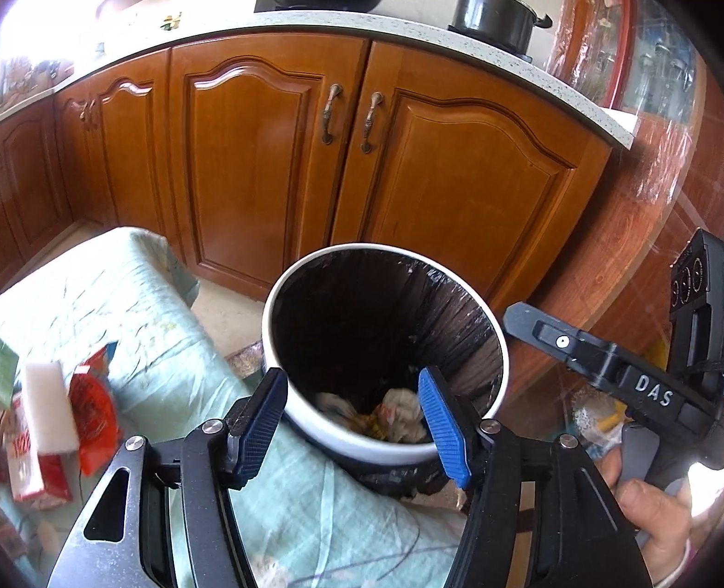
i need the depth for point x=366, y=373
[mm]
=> 331 mm
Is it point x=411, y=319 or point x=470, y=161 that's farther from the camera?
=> point x=470, y=161
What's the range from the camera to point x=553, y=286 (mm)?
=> 553 mm
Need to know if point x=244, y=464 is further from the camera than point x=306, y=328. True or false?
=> false
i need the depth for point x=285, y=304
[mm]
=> 219 mm
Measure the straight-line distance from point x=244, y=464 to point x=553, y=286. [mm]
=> 687 mm
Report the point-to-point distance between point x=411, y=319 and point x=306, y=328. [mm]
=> 113 mm
